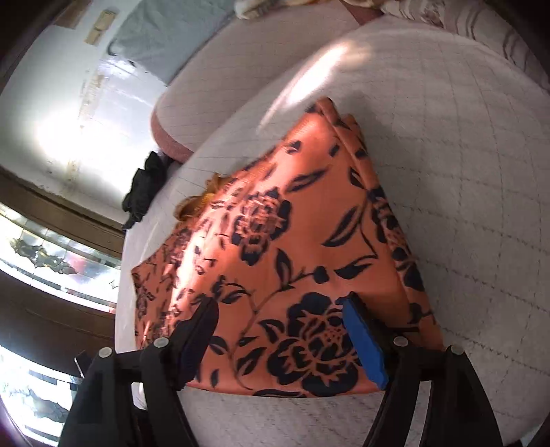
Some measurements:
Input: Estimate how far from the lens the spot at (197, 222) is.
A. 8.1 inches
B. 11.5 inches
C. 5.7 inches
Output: B. 11.5 inches
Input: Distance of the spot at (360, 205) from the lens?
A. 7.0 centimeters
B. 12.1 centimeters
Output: B. 12.1 centimeters
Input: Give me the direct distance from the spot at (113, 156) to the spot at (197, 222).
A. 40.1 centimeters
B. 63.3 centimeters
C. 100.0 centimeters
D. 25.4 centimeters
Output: C. 100.0 centimeters
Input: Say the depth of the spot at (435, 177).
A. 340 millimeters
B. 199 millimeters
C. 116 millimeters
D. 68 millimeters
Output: C. 116 millimeters
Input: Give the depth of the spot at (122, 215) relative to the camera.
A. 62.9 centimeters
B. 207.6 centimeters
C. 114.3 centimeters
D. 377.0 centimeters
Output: C. 114.3 centimeters
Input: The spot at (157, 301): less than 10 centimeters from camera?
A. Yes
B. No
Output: B. No
